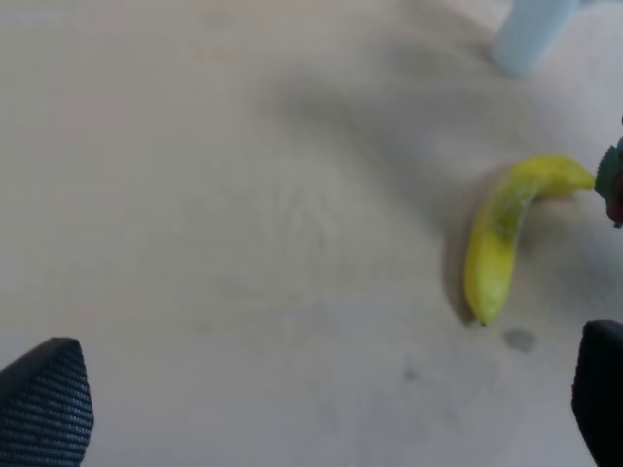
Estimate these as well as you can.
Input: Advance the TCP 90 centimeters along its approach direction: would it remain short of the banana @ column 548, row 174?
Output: no
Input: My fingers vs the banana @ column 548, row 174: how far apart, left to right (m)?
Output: right by 0.194 meters
